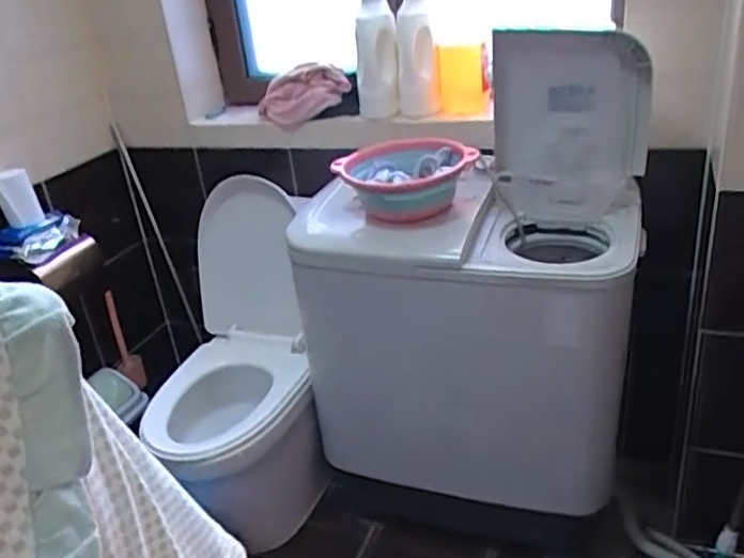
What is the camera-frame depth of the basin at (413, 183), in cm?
153.7
